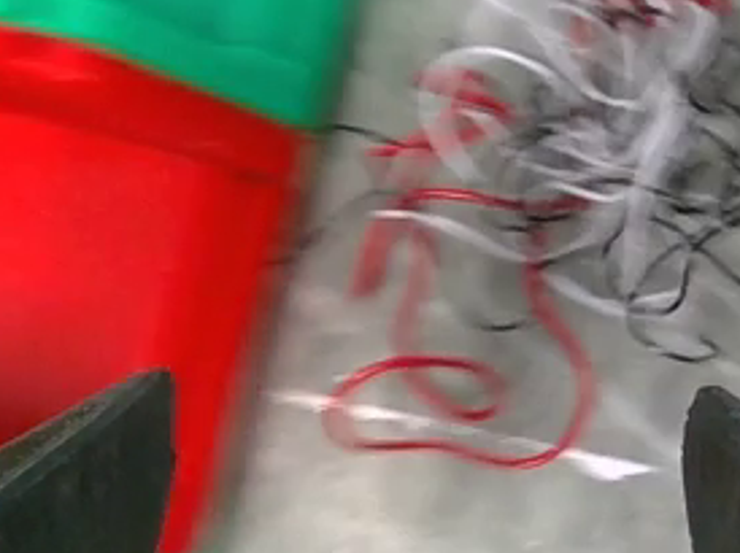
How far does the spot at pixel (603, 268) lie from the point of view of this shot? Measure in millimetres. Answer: Around 305 millimetres.
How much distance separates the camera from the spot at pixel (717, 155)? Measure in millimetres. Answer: Around 302 millimetres.
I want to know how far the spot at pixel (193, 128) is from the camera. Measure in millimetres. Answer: Around 273 millimetres.
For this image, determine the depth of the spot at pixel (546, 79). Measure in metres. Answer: Around 0.313 metres.
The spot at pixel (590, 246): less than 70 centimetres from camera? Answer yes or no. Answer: Yes.
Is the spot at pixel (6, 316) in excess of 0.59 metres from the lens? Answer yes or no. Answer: No.
